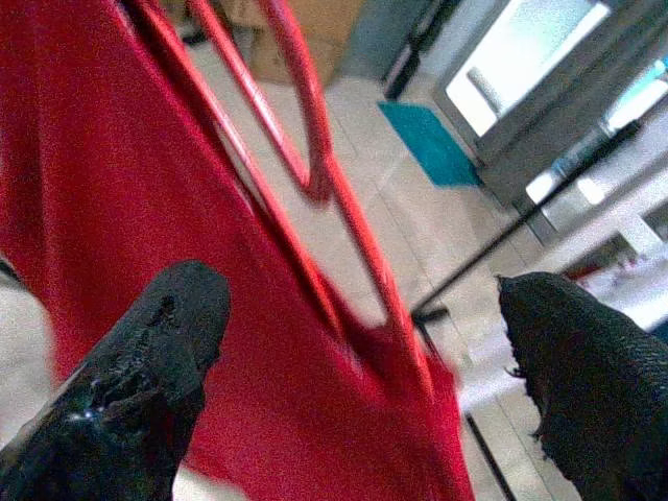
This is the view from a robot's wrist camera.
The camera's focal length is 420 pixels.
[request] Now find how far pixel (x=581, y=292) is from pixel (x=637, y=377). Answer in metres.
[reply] 0.025 m
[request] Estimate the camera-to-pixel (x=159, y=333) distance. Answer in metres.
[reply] 0.070 m
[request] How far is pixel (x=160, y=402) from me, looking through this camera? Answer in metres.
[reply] 0.066 m
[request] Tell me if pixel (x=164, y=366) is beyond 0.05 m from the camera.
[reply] yes
